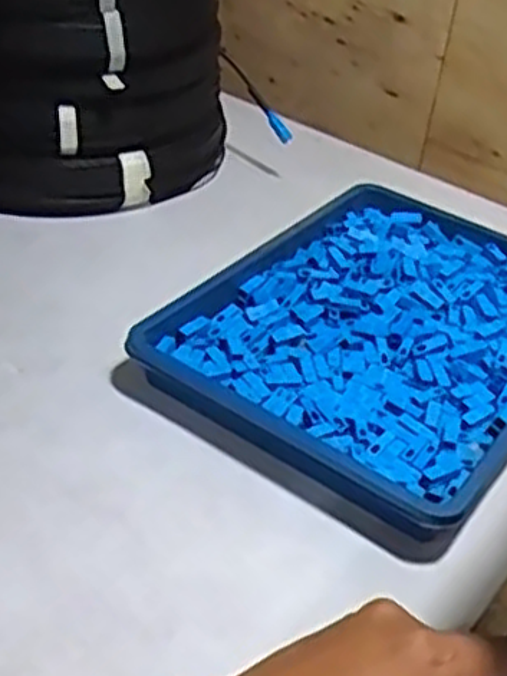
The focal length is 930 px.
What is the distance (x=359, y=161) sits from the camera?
2.911 feet

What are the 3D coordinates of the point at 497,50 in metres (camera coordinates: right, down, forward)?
(0.245, -0.289, 0.920)

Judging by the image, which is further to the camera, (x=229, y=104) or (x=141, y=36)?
(x=229, y=104)

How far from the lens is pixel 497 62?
3.040 feet

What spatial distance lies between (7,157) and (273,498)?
1.189ft

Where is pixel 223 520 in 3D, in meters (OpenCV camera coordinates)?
(-0.017, 0.103, 0.526)

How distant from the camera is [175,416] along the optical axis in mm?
585

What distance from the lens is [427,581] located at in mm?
508

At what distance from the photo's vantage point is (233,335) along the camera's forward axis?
636mm

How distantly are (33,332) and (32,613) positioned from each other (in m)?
0.23

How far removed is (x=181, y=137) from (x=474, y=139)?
34.8 centimetres

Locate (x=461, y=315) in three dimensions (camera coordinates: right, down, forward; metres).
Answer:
(0.149, -0.017, 0.664)

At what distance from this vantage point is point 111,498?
52.6 cm

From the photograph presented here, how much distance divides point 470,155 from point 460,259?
30.0cm

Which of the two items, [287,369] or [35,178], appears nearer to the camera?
[287,369]

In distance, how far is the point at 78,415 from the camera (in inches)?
23.06

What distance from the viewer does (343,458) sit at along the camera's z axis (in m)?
0.54

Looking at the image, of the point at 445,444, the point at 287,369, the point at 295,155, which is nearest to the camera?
the point at 445,444

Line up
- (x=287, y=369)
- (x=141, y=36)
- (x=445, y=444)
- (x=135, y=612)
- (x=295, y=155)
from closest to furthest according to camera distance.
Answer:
(x=135, y=612) → (x=445, y=444) → (x=287, y=369) → (x=141, y=36) → (x=295, y=155)

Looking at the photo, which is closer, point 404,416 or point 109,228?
point 404,416

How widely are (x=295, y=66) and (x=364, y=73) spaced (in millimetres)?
102

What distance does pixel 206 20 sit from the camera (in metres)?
0.76

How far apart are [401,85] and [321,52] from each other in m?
0.12
